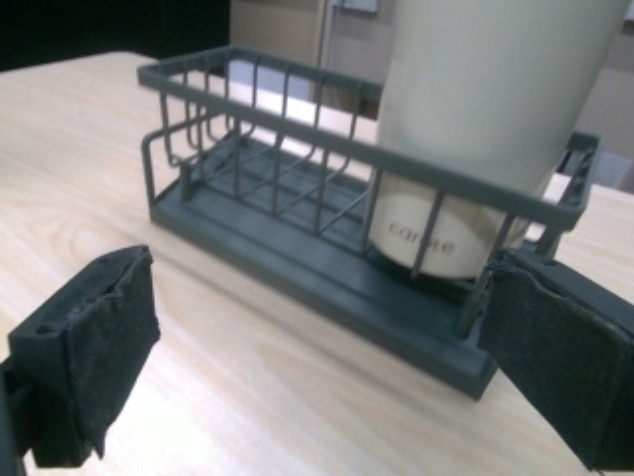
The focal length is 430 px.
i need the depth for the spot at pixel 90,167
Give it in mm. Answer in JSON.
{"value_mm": 349}
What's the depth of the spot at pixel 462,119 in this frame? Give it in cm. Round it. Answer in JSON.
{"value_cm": 17}
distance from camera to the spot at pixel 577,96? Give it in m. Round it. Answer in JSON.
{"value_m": 0.16}
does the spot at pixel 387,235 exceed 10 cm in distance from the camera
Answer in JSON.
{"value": true}
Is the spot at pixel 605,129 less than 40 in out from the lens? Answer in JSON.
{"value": false}
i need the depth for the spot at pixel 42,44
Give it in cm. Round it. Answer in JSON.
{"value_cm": 94}
